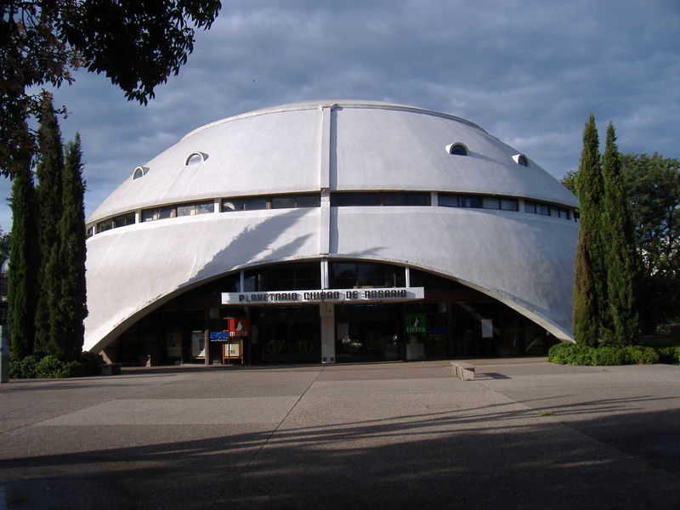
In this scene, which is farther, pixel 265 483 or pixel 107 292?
pixel 107 292

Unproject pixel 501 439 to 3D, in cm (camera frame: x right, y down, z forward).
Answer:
(220, 252, 812)

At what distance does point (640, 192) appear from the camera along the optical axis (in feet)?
136

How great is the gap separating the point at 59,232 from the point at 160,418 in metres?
12.2

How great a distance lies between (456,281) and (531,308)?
298 cm

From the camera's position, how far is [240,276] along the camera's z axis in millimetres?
23328

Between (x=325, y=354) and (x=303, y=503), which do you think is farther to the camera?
(x=325, y=354)

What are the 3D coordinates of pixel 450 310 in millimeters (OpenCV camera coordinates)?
(4514, 2283, 24469)

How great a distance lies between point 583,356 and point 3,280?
130 feet

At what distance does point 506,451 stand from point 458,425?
1.91m

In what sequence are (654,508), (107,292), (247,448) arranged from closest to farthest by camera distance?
1. (654,508)
2. (247,448)
3. (107,292)

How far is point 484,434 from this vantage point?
850 centimetres

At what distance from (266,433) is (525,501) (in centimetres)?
450

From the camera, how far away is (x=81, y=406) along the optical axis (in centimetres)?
1208

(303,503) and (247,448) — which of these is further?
(247,448)

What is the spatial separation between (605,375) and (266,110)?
2141 centimetres

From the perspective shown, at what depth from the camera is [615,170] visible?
21.0 metres

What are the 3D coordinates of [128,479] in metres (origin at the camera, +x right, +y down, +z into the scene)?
(-2.28, 2.43, 6.45)

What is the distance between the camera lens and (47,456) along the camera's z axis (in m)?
7.58

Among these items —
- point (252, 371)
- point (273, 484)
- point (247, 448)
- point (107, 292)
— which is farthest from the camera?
point (107, 292)

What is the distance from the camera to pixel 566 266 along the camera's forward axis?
25.2m

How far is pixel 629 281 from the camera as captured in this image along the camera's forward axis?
66.3 feet

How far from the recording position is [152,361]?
25.1m
